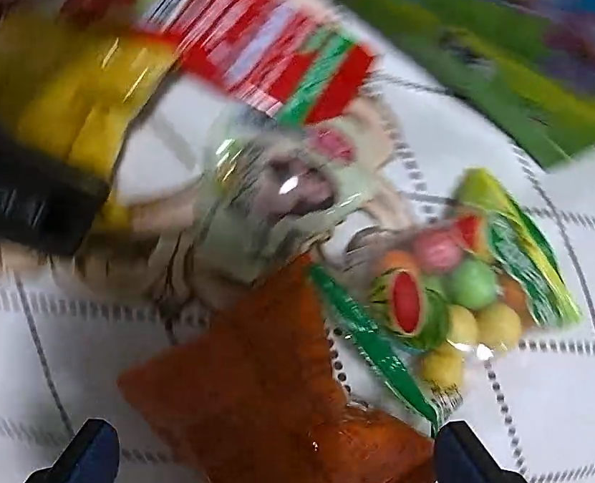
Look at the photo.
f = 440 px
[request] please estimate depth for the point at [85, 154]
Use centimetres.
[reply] 15.8 centimetres
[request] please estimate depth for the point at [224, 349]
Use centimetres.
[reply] 15.4 centimetres
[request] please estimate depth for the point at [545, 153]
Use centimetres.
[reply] 18.0 centimetres
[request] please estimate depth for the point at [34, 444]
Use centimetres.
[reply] 14.4 centimetres
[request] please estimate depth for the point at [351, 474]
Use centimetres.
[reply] 13.0 centimetres
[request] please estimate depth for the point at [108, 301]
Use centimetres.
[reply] 15.7 centimetres
